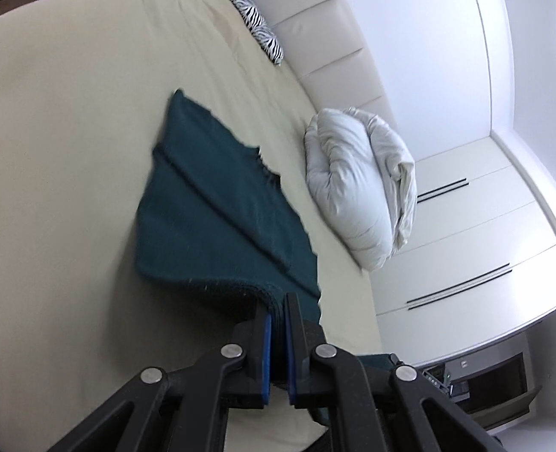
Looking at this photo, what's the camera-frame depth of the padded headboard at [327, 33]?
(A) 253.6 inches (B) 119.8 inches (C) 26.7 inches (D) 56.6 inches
D
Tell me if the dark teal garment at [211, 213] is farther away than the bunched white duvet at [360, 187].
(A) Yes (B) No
B
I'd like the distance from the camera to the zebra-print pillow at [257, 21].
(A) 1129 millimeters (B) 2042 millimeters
A
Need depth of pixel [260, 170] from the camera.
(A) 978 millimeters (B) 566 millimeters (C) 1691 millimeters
B
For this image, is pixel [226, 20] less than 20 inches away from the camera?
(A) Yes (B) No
B
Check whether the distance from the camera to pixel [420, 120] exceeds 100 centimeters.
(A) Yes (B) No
A
